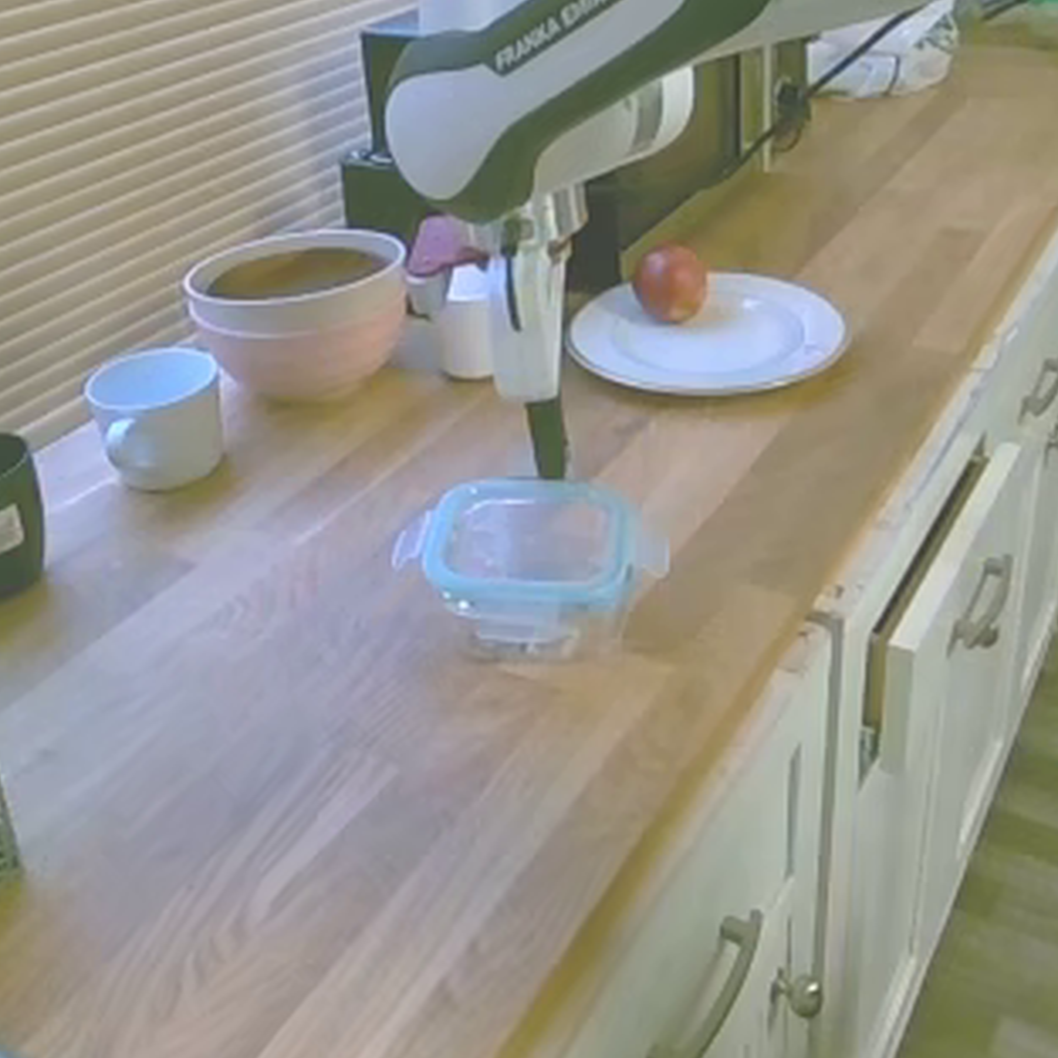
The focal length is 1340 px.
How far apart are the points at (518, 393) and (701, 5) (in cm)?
30.0
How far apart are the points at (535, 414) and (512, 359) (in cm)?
11.4
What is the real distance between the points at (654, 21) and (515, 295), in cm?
23.3
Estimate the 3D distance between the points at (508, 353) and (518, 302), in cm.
3.1
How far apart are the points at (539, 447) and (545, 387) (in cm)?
12.5
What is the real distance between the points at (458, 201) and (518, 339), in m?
0.12
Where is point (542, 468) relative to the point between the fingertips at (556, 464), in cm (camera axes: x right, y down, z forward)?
-0.9, 0.2, -0.8
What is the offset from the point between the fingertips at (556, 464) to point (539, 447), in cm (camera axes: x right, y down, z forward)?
-1.2, -1.3, -1.7
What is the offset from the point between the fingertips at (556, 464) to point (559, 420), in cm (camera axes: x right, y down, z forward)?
0.2, -3.1, -3.1
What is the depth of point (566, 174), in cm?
69.3
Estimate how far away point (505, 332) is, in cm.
77.3
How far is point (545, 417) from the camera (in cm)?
88.5
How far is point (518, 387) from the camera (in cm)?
78.3
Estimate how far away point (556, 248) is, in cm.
83.0
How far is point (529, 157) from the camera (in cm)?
64.4
